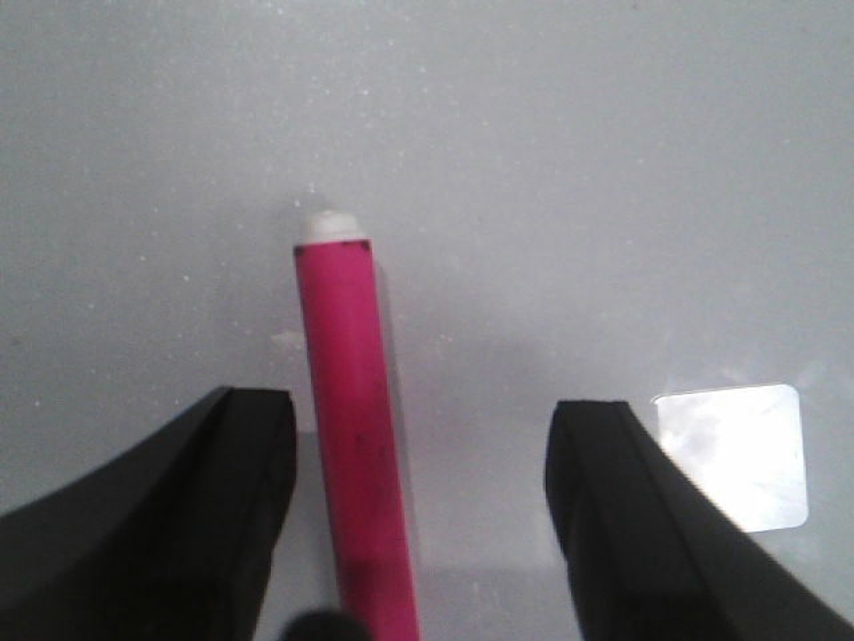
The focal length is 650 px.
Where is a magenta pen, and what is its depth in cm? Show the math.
Pixel: (334, 257)
Opposite edges: (317, 432), (392, 423)
Size in the image = sqrt((392 - 317)^2 + (432 - 423)^2) = 76 px
True size ≈ 1.5 cm
Depth = focal length * true size / size in the image = 650 * 1.5 / 76 = 12.8 cm
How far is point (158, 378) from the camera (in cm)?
14.4
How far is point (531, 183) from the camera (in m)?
0.143
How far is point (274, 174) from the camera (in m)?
0.143
